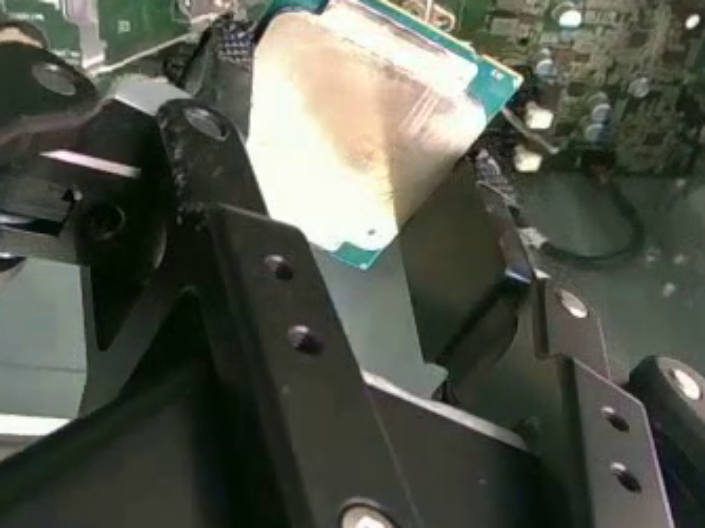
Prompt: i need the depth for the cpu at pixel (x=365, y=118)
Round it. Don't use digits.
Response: Fourteen centimetres.

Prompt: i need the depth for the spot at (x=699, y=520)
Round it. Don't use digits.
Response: Ten centimetres.

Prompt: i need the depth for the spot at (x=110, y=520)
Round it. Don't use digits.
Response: Six centimetres.

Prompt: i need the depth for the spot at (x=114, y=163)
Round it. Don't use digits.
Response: Ten centimetres.

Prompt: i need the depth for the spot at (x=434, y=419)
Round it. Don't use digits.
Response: Nine centimetres.

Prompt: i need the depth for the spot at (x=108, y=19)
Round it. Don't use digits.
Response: Thirty centimetres.

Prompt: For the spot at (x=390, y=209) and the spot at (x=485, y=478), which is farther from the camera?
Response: The spot at (x=390, y=209).

